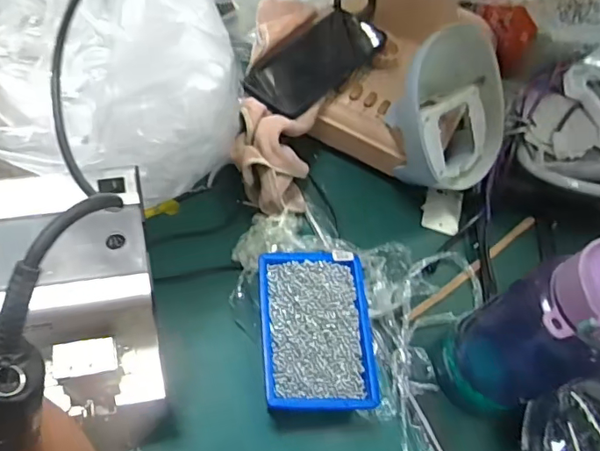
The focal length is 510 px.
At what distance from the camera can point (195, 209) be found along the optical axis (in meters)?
0.58

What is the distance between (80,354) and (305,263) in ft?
0.73

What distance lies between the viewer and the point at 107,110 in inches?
13.43

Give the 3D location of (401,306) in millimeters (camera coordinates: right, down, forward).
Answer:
(99, 84, 530)

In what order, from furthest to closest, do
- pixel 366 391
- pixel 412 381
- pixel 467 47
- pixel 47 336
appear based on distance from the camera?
pixel 467 47 → pixel 412 381 → pixel 366 391 → pixel 47 336

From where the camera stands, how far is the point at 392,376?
1.636ft

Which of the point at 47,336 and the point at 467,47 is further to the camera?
the point at 467,47

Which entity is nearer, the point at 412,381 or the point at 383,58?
the point at 412,381

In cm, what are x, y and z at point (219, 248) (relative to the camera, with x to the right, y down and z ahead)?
(-9.7, 2.9, 59.5)

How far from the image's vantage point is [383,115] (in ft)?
2.00

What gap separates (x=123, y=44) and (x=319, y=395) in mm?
315

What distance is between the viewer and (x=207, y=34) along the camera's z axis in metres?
0.36

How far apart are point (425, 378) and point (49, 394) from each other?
0.34 meters

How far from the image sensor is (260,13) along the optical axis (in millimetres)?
689

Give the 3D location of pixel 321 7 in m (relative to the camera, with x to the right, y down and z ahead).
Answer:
(0.020, -0.267, 0.676)

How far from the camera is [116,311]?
0.35 metres

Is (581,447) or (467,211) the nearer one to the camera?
(581,447)

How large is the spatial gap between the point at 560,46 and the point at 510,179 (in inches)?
7.12

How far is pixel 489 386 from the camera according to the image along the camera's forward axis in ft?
1.70

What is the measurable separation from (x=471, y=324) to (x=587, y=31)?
378mm

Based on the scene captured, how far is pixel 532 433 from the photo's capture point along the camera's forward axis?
1.540ft

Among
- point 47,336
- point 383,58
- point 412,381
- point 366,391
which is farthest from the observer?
point 383,58

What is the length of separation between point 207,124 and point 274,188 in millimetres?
140
